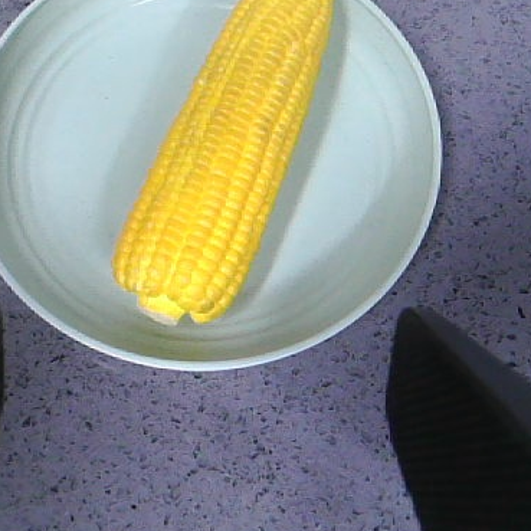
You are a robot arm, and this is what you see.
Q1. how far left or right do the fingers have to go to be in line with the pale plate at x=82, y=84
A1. 5.2 cm to the left.

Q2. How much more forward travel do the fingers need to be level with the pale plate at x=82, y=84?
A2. ~21.6 cm.

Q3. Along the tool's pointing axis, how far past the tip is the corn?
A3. ~12.9 cm.

